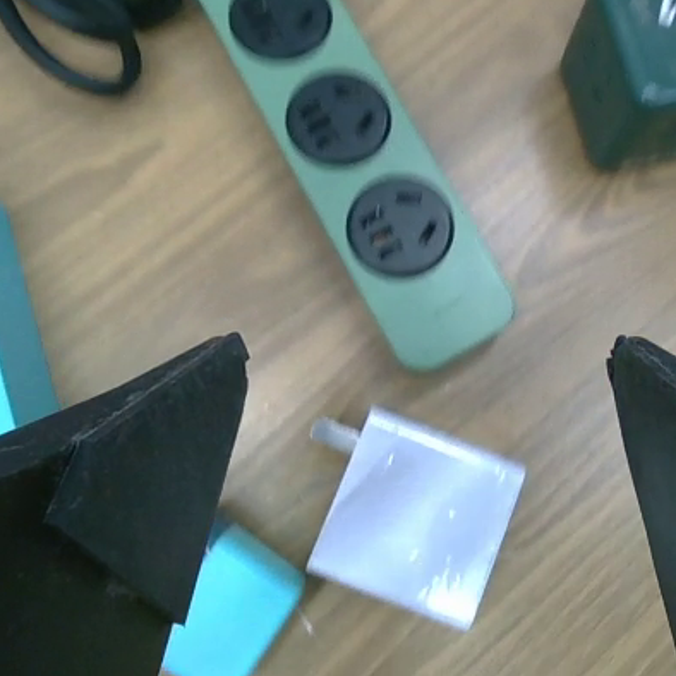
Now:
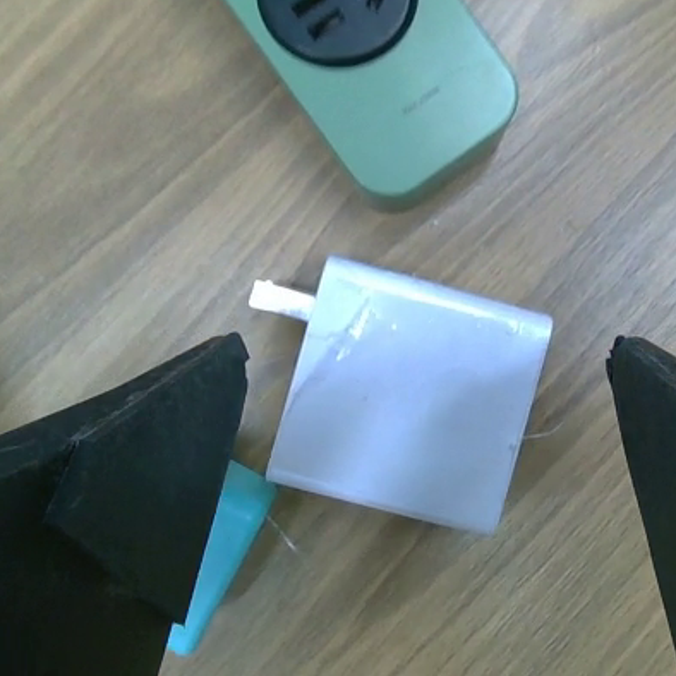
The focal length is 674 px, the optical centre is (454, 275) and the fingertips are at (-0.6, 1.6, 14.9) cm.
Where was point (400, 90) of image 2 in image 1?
[434, 296]
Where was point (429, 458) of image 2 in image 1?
[427, 565]
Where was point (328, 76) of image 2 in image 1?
[386, 281]
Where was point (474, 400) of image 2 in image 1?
[463, 521]
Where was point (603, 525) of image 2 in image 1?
[552, 639]
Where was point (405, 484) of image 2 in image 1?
[407, 582]
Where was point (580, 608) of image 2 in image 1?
out of view
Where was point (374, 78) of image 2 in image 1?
[418, 286]
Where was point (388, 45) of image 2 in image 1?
[429, 266]
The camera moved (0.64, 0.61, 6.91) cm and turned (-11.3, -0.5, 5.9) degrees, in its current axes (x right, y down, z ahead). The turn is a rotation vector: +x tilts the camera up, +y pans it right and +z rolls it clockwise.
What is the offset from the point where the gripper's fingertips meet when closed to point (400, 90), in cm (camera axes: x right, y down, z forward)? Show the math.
In image 1: (434, 296)
Lens distortion: small
Without the rotation = (434, 296) rotated by (11.3, 0.5, -5.9) degrees = (435, 164)
Disparity in y = 164 - 90 = 74 px
Pixels from centre = 164 - 275 = -111 px
Depth = (focal length * move down - pixels from centre * move ahead) / disparity = (674 * 0.61 - (-111) * 6.91) / 74 = (411.14 - (-767.01)) / 74 = 1178.15 / 74 = 15.9 cm
Right of the camera = (x - centre x) * depth / focal length = (400 - 454) * 15.9 / 674 = -1.3 cm
Down from the camera = (y - centre y) * depth / focal length = (90 - 275) * 15.9 / 674 = -4.4 cm
Offset = (right, down, depth) - fingertips = (-1.3, -4.4, 15.9) - (-0.6, 1.6, 14.9) = (-0.7, -6.0, 1.0) cm
Is that point where the fingertips would close? no
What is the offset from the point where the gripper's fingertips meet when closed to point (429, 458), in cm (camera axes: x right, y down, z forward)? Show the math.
In image 1: (427, 565)
Lens distortion: small
Without the rotation = (427, 565) rotated by (11.3, 0.5, -5.9) degrees = (456, 419)
Disparity in y = 419 - 458 = -39 px
Pixels from centre = 419 - 275 = 144 px
Depth = (focal length * move down - pixels from centre * move ahead) / disparity = (674 * 0.61 - 144 * 6.91) / (-39) = (411.14 - 995.04) / (-39) = -583.9 / (-39) = 15.0 cm
Right of the camera = (x - centre x) * depth / focal length = (429 - 454) * 15.0 / 674 = -0.6 cm
Down from the camera = (y - centre y) * depth / focal length = (458 - 275) * 15.0 / 674 = 4.1 cm
Offset = (right, down, depth) - fingertips = (-0.6, 4.1, 15.0) - (-0.6, 1.6, 14.9) = (0.0, 2.5, 0.1) cm
Is that point where the fingertips would close? maybe
